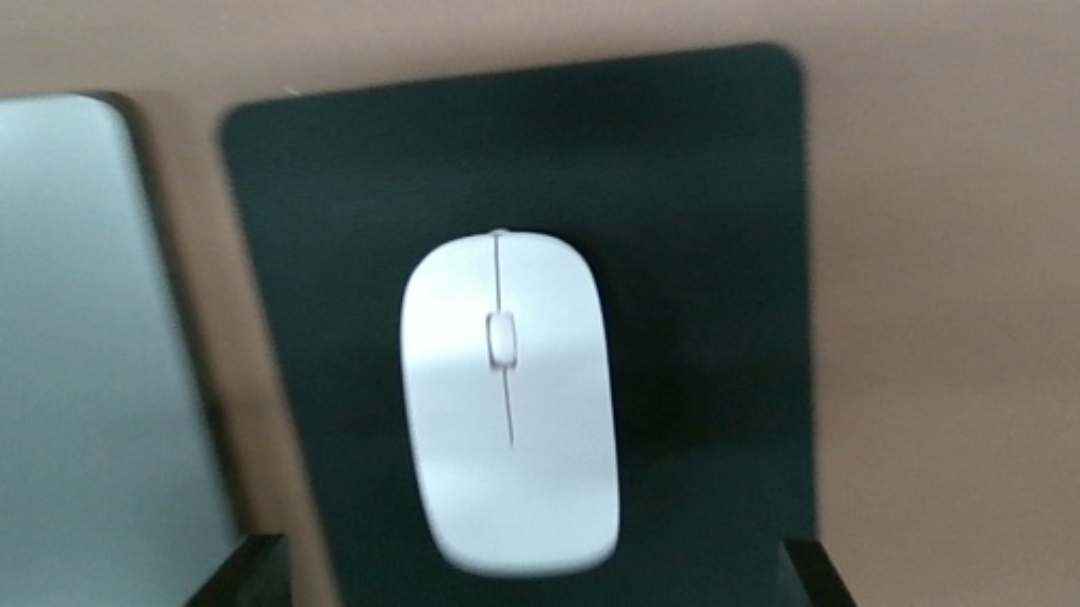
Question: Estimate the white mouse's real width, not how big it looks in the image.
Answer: Roughly 6.2 centimeters.

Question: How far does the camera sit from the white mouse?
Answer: Roughly 24.6 centimeters.

